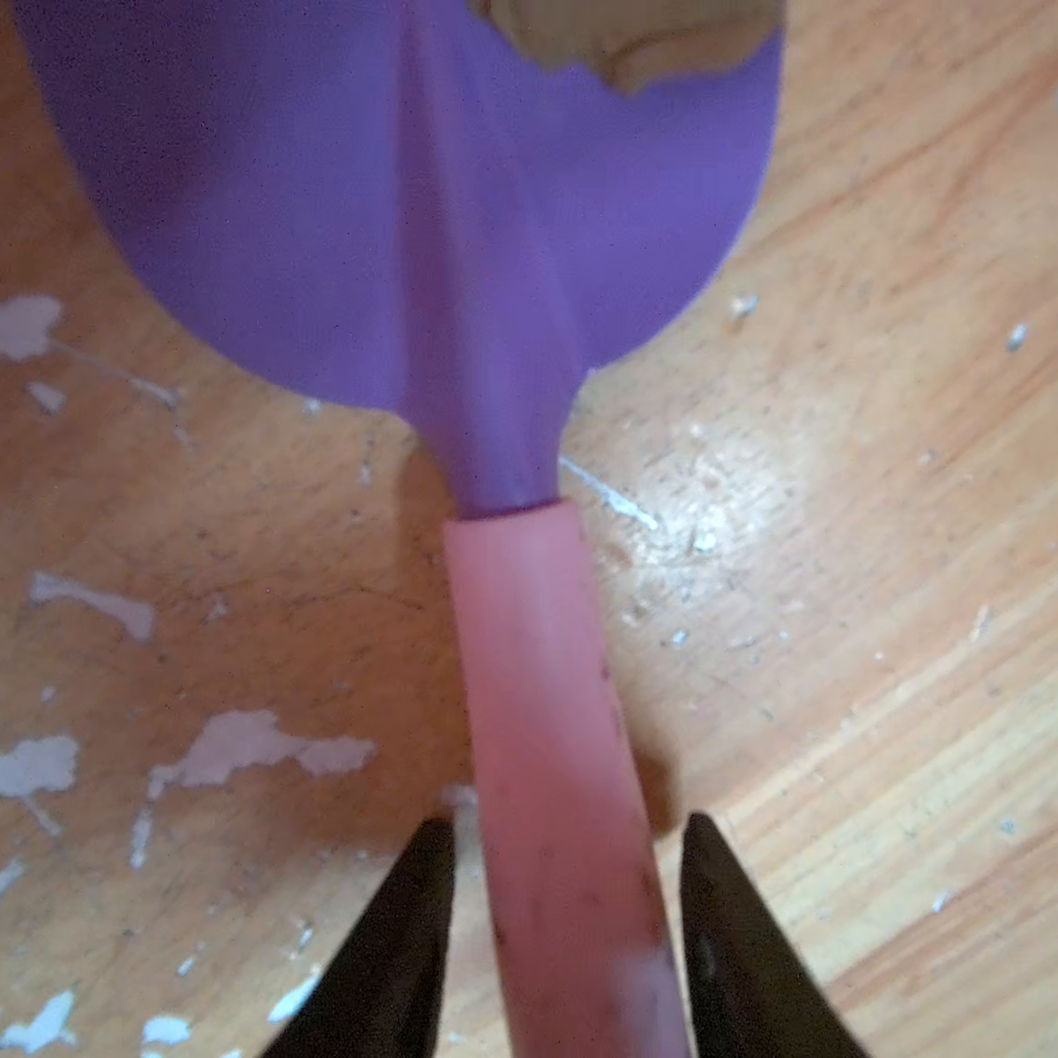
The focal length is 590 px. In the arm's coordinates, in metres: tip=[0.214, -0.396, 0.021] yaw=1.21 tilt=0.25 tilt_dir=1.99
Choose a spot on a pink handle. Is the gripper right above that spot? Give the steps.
Pink handle: pixel (592, 997)
Spot straight below the gripper: (558, 847)
Error right in the image: about -0.001 m
Error up in the image: about 0.005 m (as if seen from straight overhead; perspective puts the point's pixel below the landing spot)
Image right, in the arm's axes = (cos(yaw), sin(yaw)) = (cos(1.21), sin(1.21)) = (0.353, 0.936)
Image up, in the arm's axes = (-sin(yaw), cos(yaw)) = (-0.936, 0.353)
Move = error right * image right + error up * image up = -0.001 * (0.353, 0.936) + 0.005 * (-0.936, 0.353) = (-0.005, 0.001) m
Target = tip + move = (0.214, -0.396) + (-0.005, 0.001) = (0.209, -0.395) m
Length of the move = sqrt((-0.005)^2 + 0.001^2) = 0.005 m
Lined up (within 0.02 m)? 0.005 < 0.02, so yes
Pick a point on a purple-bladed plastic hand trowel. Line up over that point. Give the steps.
Purple-bladed plastic hand trowel: pixel (404, 214)
Spot straight below the gripper: (558, 847)
Error right in the image: about -0.018 m
Error up in the image: about 0.086 m
Image right, in the arm's axes = (cos(yaw), sin(yaw)) = (cos(1.21), sin(1.21)) = (0.353, 0.936)
Image up, in the arm's axes = (-sin(yaw), cos(yaw)) = (-0.936, 0.353)
Move = error right * image right + error up * image up = -0.018 * (0.353, 0.936) + 0.086 * (-0.936, 0.353) = (-0.087, 0.014) m
Target = tip + move = (0.214, -0.396) + (-0.087, 0.014) = (0.127, -0.382) m
Length of the move = sqrt((-0.087)^2 + 0.014^2) = 0.088 m
Lined up already (within 0.02 m)? 0.088 >= 0.02, so no
